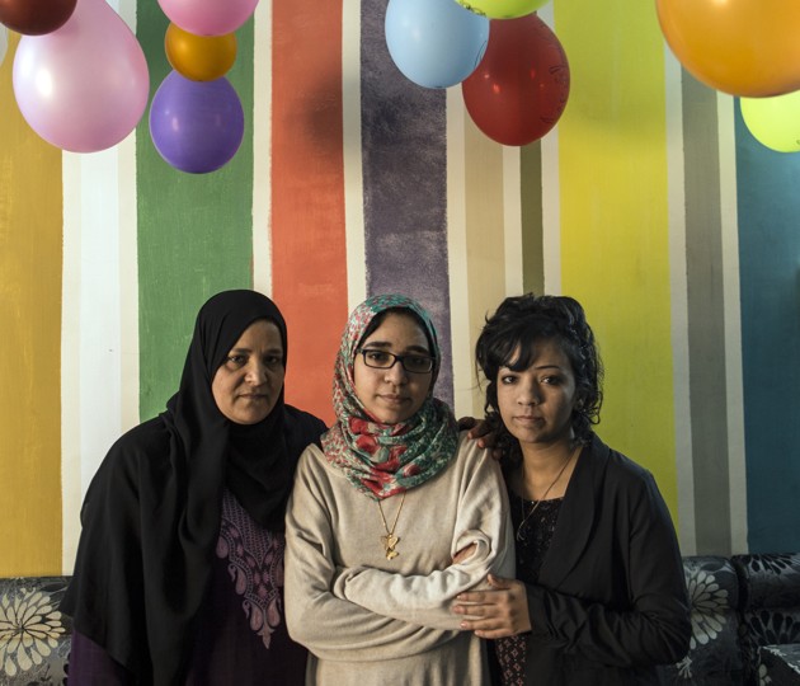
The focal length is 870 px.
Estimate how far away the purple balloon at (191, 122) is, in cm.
230.9
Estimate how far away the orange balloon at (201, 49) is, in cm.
223.8
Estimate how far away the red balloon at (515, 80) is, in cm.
223.8
